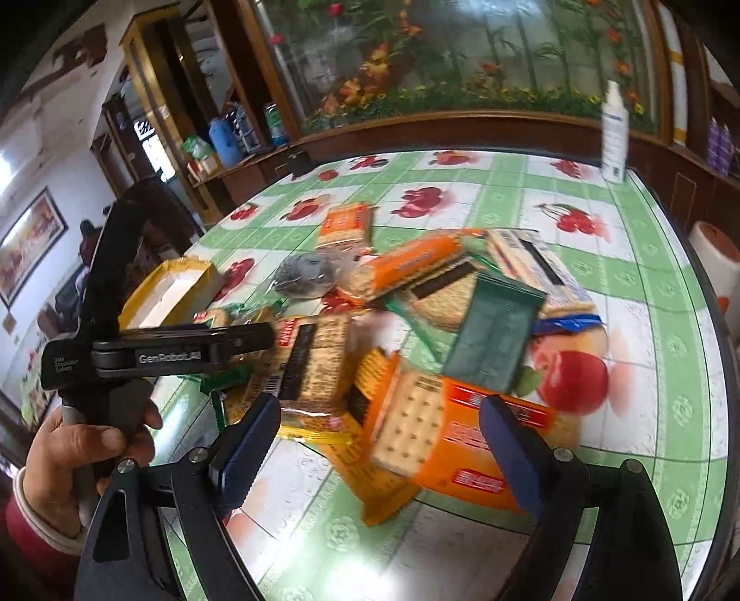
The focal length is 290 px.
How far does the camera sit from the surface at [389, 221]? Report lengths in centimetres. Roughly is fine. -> about 34 cm
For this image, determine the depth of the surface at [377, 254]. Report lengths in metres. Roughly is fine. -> about 0.30 m
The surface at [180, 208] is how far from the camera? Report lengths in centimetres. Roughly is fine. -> about 102 cm
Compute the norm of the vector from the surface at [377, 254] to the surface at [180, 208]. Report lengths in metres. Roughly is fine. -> about 1.25 m
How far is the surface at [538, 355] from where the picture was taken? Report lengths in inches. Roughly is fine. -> about 7 in
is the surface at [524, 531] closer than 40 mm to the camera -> no
